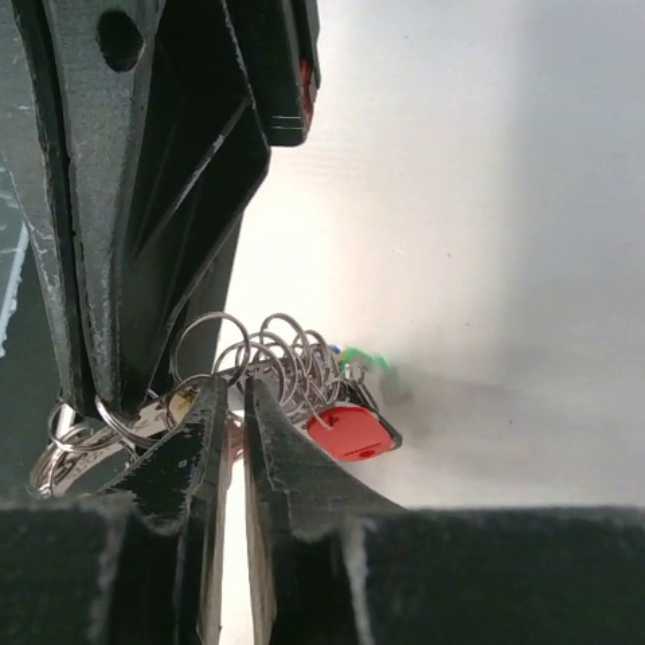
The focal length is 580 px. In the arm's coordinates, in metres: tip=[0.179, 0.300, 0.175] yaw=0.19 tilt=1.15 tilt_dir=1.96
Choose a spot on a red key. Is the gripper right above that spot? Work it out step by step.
Red key: pixel (354, 440)
Where the gripper would land: (367, 419)
Error right in the picture ≈ 0.012 m, after correcting for the viewing angle (in raw pixels, the point is left of the landing spot)
Error up in the picture ≈ -0.011 m
Picture right, in the arm's axes = (cos(yaw), sin(yaw)) = (cos(0.19), sin(0.19)) = (0.982, 0.189)
Picture up, in the arm's axes = (-sin(yaw), cos(yaw)) = (-0.189, 0.982)
Move = error right * picture right + error up * picture up = 0.012 * (0.982, 0.189) + (-0.011) * (-0.189, 0.982) = (0.014, -0.009) m
New position = tip + move = (0.179, 0.300) + (0.014, -0.009) = (0.193, 0.291) m
Length of the move = sqrt(0.014^2 + (-0.009)^2) = 0.017 m
Lined up (within 0.02 m)? 0.017 < 0.02, so yes
